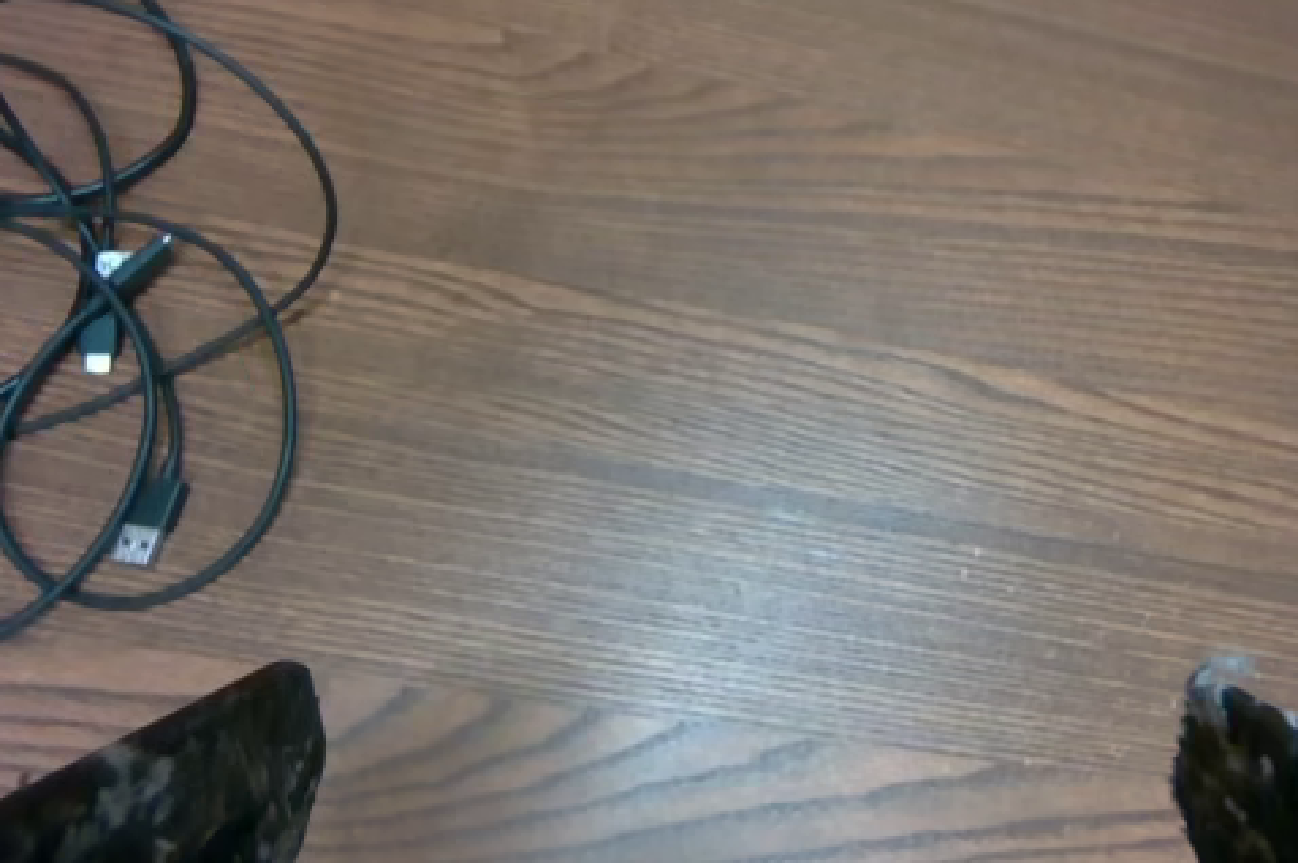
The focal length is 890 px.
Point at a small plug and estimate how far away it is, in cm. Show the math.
Pixel: (158, 500)
Endpoints: (132, 562), (171, 478)
Apparent size = √((171 - 132)² + (562 - 478)²) = 93 px
Actual size ≈ 3.0 cm
Distance from the camera = focal length × actual size / apparent size = 890 × 3.0 / 93 = 28.7 cm
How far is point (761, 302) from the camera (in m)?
0.38
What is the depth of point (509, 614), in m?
0.31
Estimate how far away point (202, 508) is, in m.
0.30
